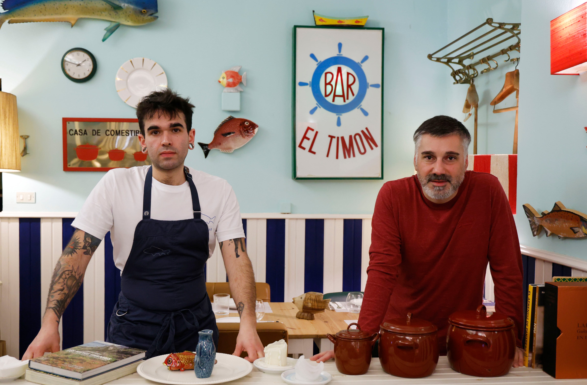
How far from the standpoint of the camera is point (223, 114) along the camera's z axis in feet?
11.9

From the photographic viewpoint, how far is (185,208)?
185cm

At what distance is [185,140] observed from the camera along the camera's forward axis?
185cm

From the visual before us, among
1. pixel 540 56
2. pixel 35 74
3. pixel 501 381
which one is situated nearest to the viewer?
pixel 501 381

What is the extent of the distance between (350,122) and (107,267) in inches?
86.4

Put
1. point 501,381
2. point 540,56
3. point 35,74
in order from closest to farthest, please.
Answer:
point 501,381 < point 540,56 < point 35,74

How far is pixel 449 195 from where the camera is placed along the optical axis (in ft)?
5.33

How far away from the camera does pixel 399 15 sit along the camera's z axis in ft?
12.5

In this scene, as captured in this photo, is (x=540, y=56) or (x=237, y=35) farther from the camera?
(x=237, y=35)

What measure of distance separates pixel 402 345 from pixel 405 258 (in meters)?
0.50

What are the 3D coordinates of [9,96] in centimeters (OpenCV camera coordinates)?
(-201, -68, 330)

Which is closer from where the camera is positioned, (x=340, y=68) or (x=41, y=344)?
(x=41, y=344)

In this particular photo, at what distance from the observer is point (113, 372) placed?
1266 mm

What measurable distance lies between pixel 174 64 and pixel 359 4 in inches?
60.9

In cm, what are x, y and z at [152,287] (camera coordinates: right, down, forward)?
(-53, 36, 176)

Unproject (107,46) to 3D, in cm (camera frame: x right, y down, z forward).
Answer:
(-142, -112, 357)

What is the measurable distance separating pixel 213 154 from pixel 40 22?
163 centimetres

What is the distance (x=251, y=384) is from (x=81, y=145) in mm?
2883

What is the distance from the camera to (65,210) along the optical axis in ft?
11.7

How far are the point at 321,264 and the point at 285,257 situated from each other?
0.30 m

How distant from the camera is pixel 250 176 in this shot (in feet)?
12.1

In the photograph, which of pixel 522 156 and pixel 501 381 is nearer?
pixel 501 381

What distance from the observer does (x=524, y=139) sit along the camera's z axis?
2286mm
